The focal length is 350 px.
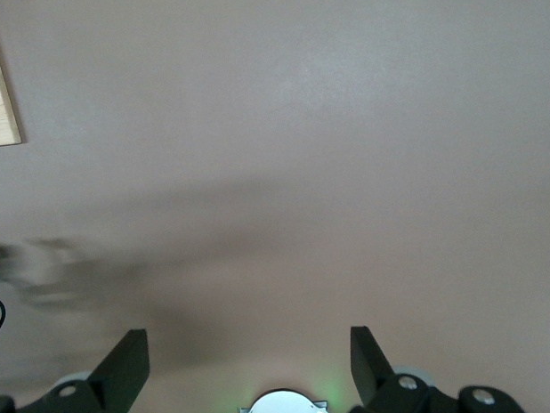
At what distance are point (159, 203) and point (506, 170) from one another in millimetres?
614

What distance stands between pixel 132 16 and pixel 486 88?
589mm

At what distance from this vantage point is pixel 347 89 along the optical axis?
1.866 feet

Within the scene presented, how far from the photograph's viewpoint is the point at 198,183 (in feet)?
1.992

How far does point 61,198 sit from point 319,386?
61.9cm

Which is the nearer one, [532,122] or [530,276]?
[532,122]

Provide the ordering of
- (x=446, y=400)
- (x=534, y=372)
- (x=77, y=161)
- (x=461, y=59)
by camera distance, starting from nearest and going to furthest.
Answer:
(x=446, y=400), (x=461, y=59), (x=77, y=161), (x=534, y=372)

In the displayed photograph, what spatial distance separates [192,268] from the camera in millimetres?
645

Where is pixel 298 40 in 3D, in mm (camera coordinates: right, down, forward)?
(38, -267, 552)

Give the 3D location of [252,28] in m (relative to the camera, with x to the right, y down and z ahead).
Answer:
(-0.036, -0.285, 0.548)

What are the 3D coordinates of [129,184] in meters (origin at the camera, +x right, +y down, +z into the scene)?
(-0.258, -0.039, 0.609)

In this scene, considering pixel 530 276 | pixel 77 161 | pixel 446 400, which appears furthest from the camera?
pixel 530 276

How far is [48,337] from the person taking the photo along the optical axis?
2.239 ft

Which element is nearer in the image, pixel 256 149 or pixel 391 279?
pixel 256 149

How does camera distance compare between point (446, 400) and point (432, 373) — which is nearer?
point (446, 400)

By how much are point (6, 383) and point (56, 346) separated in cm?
14.4

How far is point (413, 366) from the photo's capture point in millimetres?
691

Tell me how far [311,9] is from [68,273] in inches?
25.14

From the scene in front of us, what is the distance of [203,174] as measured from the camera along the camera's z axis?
1.980 ft

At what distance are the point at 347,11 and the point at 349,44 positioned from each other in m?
0.049

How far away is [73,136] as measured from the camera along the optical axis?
1.934 ft

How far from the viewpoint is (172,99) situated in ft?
1.884

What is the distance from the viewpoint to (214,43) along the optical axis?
21.80 inches
